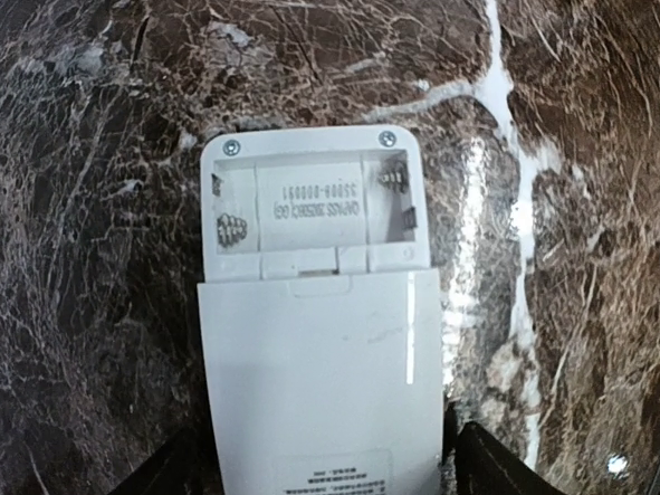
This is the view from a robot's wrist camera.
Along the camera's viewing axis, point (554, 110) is 4.2 inches out.
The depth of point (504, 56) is 4.2 inches.
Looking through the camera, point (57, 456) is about 3.6 inches away.
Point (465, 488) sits 3.6 inches from the camera.
